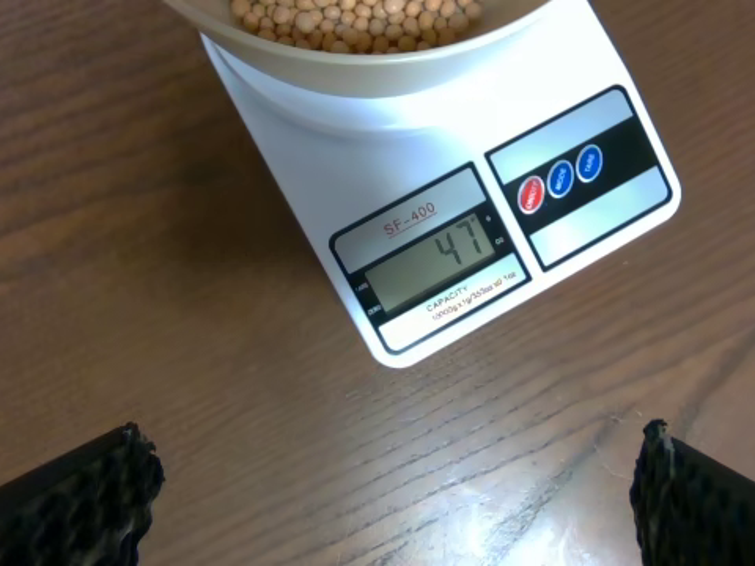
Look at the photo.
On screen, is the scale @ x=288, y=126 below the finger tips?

No.

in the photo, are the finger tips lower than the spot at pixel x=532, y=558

No.

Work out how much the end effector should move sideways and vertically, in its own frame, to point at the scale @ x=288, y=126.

It's 5 cm to the left and 4 cm up in the gripper's frame.

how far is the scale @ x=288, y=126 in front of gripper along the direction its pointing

I'd say 15 cm.

